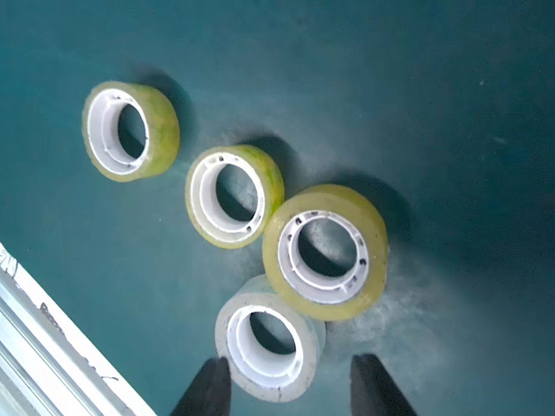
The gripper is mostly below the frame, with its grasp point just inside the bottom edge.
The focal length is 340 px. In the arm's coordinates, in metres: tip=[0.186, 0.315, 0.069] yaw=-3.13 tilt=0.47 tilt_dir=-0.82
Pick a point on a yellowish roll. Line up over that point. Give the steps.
Yellowish roll: at (328, 298)
Going straight down, the gripper lands at: (317, 318)
Gap right in the image ≈ 0.004 m
Gap up in the image ≈ 0.008 m
Image right, in the arm's axes = (cos(yaw), sin(yaw)) = (cos(-3.13), sin(-3.13)) = (-1.000, -0.012)
Image up, in the arm's axes = (-sin(yaw), cos(yaw)) = (0.012, -1.000)
Move = gap right × image right + gap up × image up = 0.004 × (-1.000, -0.012) + 0.008 × (0.012, -1.000) = (-0.004, -0.008) m
New position = tip + move = (0.186, 0.315) + (-0.004, -0.008) = (0.182, 0.307) m
Distance to move = √((-0.004)² + (-0.008)²) = 0.009 m
Lined up already (within 0.02 m)? 0.009 < 0.02, so yes
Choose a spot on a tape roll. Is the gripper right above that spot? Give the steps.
Tape roll: at (123, 166)
Going straight down, the gripper lands at: (317, 318)
Gap right in the image ≈ -0.093 m
Gap up in the image ≈ 0.055 m
Image right, in the arm's axes = (cos(yaw), sin(yaw)) = (cos(-3.13), sin(-3.13)) = (-1.000, -0.012)
Image up, in the arm's axes = (-sin(yaw), cos(yaw)) = (0.012, -1.000)
Move = gap right × image right + gap up × image up = -0.093 × (-1.000, -0.012) + 0.055 × (0.012, -1.000) = (0.094, -0.054) m
New position = tip + move = (0.186, 0.315) + (0.094, -0.054) = (0.280, 0.261) m
Distance to move = √(0.094² + (-0.054)²) = 0.108 m
Lined up (within 0.02 m)? 0.108 ≥ 0.02, so no
